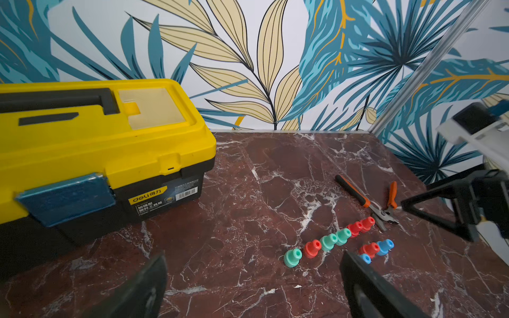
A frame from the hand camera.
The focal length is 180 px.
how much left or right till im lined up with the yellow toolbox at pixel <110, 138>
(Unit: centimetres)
left by 16.7
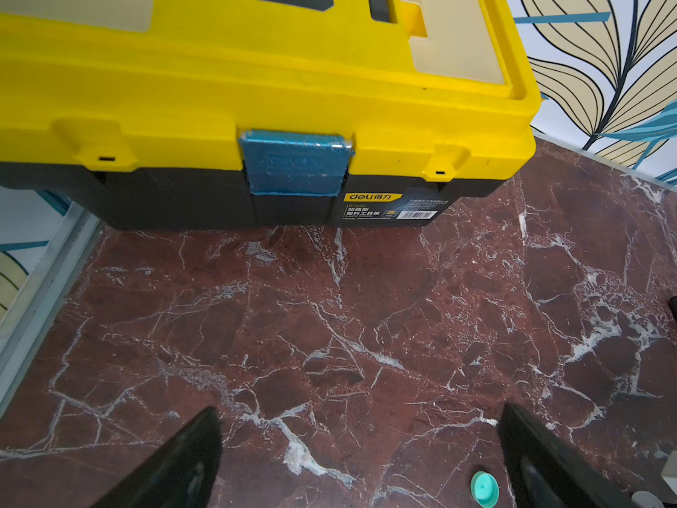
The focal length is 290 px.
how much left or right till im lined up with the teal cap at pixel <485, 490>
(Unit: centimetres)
right by 12.1
